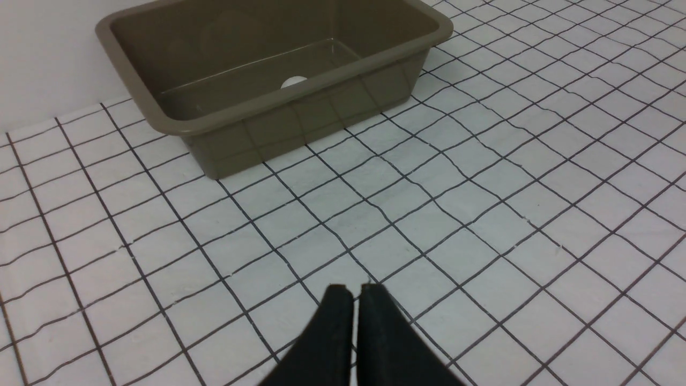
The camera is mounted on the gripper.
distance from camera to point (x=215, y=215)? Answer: 17.3 inches
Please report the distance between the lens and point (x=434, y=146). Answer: 19.8 inches
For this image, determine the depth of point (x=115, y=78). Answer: 21.6 inches
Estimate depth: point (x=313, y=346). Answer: 3.4 inches
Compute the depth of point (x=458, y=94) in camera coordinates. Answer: 22.4 inches
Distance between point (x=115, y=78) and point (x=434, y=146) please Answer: 14.3 inches
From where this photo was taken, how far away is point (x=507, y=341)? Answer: 13.9 inches
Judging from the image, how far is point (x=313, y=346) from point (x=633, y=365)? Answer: 13.5 inches
